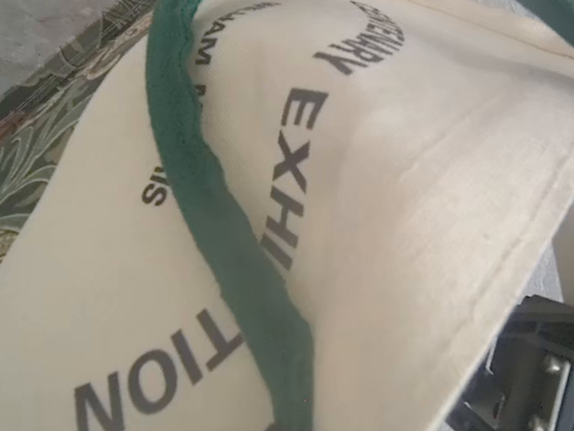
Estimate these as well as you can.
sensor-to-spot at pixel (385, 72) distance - 13 centimetres
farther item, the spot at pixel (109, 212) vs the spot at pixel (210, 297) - the spot at pixel (109, 212)
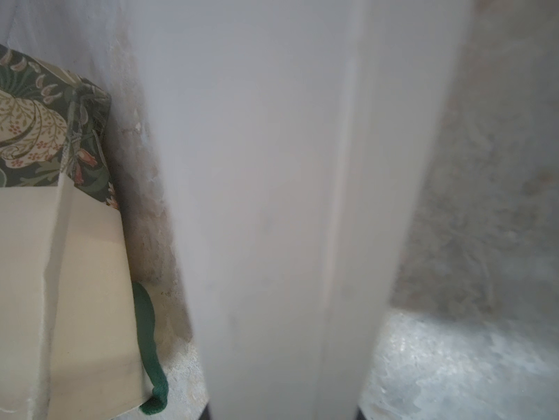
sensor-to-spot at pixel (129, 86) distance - 19 centimetres
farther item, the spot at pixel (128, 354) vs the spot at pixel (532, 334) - the spot at pixel (128, 354)
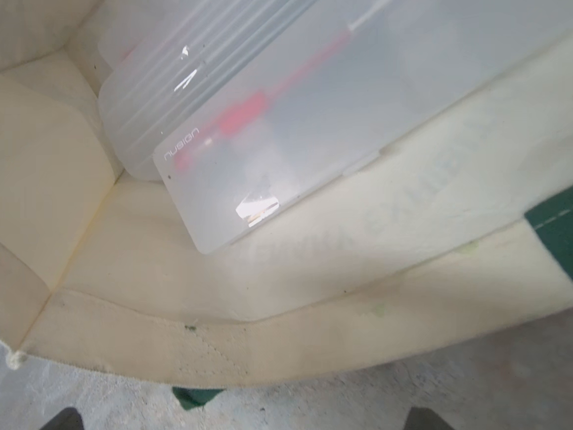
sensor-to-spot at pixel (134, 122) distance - 21 centimetres
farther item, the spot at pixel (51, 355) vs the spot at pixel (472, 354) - the spot at pixel (472, 354)
